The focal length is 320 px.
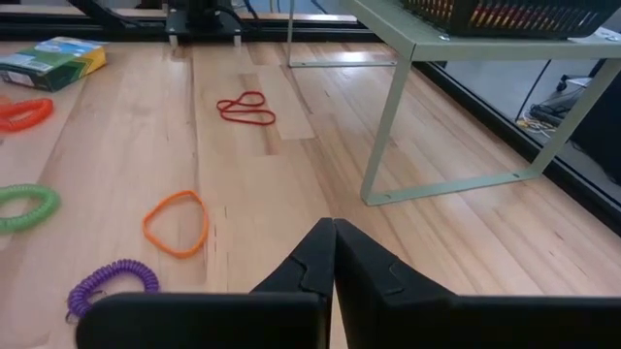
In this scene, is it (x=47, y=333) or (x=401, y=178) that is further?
(x=401, y=178)

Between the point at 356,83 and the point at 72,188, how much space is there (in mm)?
396

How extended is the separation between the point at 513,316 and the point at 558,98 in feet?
10.976

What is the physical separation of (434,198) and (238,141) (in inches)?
8.65

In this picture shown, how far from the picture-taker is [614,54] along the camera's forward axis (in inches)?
10.21

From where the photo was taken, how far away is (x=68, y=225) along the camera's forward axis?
249 millimetres

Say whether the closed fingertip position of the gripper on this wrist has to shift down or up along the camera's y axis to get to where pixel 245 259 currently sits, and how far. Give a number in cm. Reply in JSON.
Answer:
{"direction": "down", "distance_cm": 4.6}

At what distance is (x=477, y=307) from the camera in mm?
34

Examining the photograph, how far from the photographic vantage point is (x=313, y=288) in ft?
0.199

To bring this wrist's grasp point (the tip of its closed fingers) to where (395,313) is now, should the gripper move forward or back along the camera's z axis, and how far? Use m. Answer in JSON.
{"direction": "back", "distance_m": 0.059}

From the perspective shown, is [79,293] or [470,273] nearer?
[79,293]

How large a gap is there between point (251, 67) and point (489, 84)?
9.446ft

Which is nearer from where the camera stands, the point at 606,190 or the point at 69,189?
the point at 69,189

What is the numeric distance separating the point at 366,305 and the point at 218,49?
1.833 feet

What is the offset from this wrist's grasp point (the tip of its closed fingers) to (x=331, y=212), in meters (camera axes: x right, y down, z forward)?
(0.011, 0.015, 0.181)

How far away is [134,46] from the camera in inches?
20.27

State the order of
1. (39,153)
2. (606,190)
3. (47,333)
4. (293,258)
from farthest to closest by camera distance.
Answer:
(606,190)
(39,153)
(47,333)
(293,258)

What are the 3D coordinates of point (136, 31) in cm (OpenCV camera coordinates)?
(-28.7, -24.3, 52.0)

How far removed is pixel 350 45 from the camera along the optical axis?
62.8 centimetres

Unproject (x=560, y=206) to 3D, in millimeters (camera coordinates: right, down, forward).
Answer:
(268, 32, 330)

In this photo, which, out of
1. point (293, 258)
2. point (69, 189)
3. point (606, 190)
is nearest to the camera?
point (293, 258)

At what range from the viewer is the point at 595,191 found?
1.070 ft

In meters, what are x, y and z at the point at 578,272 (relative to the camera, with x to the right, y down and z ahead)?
(0.234, 0.083, 0.269)

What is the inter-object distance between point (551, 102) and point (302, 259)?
10.471 ft

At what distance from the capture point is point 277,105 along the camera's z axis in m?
0.424

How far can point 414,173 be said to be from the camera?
347 mm

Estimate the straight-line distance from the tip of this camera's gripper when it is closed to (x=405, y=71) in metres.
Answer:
0.155
